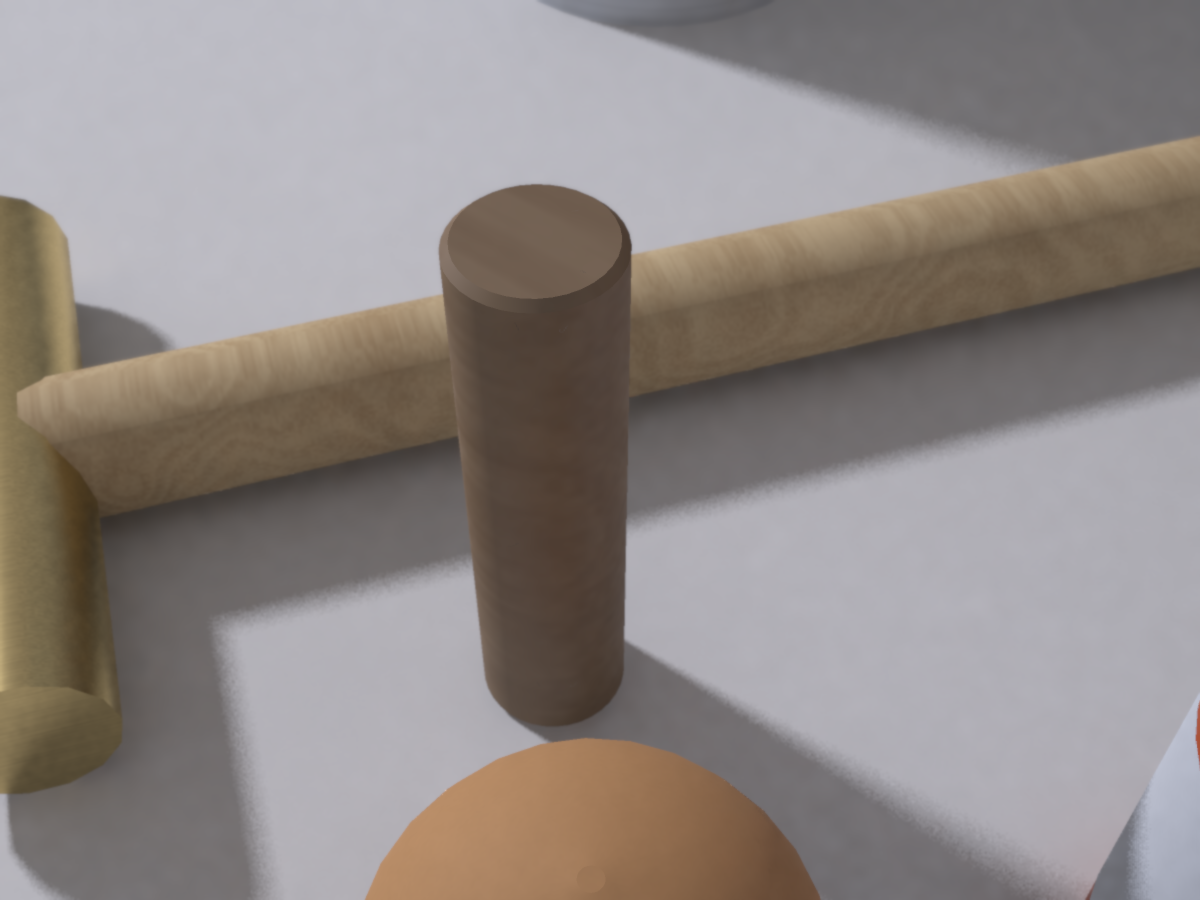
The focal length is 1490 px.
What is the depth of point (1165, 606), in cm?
24.3
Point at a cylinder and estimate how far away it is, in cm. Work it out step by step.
Location: (543, 440)
Edges: (461, 455), (627, 455)
Span in the image = 627 - 461 = 166 px
Actual span ~ 2.1 cm
Distance = focal length * actual span / span in the image = 1490 * 2.1 / 166 = 18.8 cm
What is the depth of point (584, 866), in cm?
15.2
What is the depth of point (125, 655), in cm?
23.7
